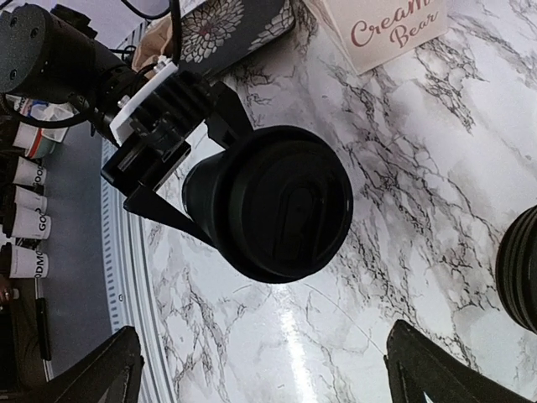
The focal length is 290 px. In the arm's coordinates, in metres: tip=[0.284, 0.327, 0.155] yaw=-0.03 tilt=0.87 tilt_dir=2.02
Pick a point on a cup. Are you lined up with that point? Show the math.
Cup: pixel (268, 201)
Where the gripper would land, going straight down: (351, 308)
Gap right in the image ≈ -0.013 m
Gap up in the image ≈ 0.063 m
Image right, in the arm's axes = (cos(yaw), sin(yaw)) = (cos(-0.03), sin(-0.03)) = (1.000, -0.030)
Image up, in the arm's axes = (-sin(yaw), cos(yaw)) = (0.030, 1.000)
Move = gap right × image right + gap up × image up = -0.013 × (1.000, -0.030) + 0.063 × (0.030, 1.000) = (-0.011, 0.063) m
Target = tip + move = (0.284, 0.327) + (-0.011, 0.063) = (0.273, 0.390) m
Distance to move = √((-0.011)² + 0.063²) = 0.064 m
Lined up (within 0.02 m)? 0.064 ≥ 0.02, so no
